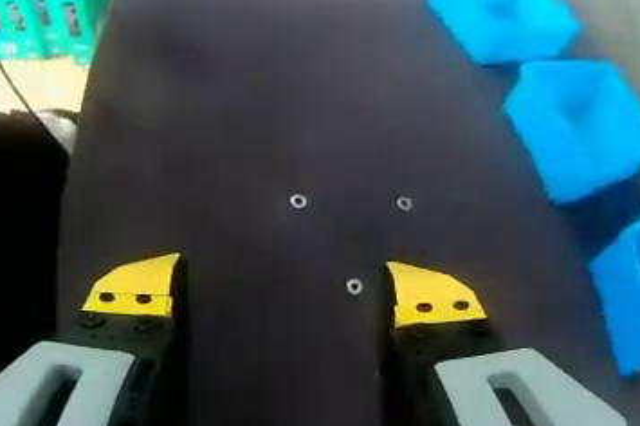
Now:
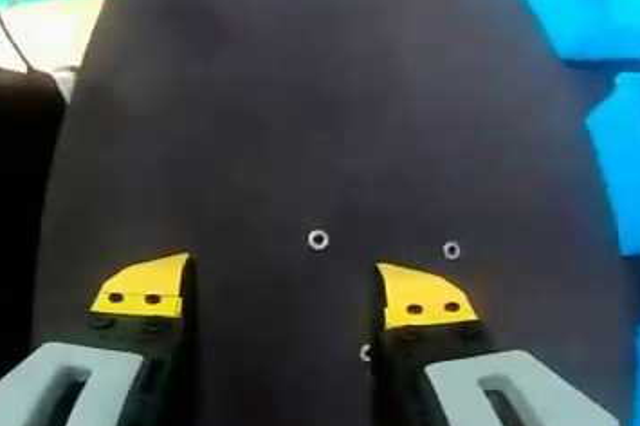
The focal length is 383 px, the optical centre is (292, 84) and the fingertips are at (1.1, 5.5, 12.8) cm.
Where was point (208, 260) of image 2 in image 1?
[199, 261]
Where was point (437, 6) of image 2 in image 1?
[370, 32]
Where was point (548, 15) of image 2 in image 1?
[463, 31]
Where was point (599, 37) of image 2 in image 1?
[510, 42]
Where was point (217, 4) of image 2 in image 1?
[197, 37]
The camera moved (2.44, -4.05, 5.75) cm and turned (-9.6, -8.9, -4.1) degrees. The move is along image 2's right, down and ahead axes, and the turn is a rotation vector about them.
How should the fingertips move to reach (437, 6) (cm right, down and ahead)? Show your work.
Same point in image 1: (370, 32)
Lens distortion: too large to triangulate
Depth ≈ 26.8 cm
Right of the camera ≈ 10.8 cm
Down from the camera ≈ -5.8 cm
From the fingertips = (right, down, depth) - fingertips = (10.8, -5.8, 26.8) - (1.1, 5.5, 12.8) = (9.7, -11.3, 14.0) cm
Between the fingers? no
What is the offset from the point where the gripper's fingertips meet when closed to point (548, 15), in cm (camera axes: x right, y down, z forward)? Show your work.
Same point in image 1: (463, 31)
Lens distortion: too large to triangulate
Depth ≈ 25.7 cm
Right of the camera ≈ 20.8 cm
Down from the camera ≈ -5.6 cm
From the fingertips = (right, down, depth) - fingertips = (20.8, -5.6, 25.7) - (1.1, 5.5, 12.8) = (19.7, -11.1, 12.9) cm
Between the fingers? no
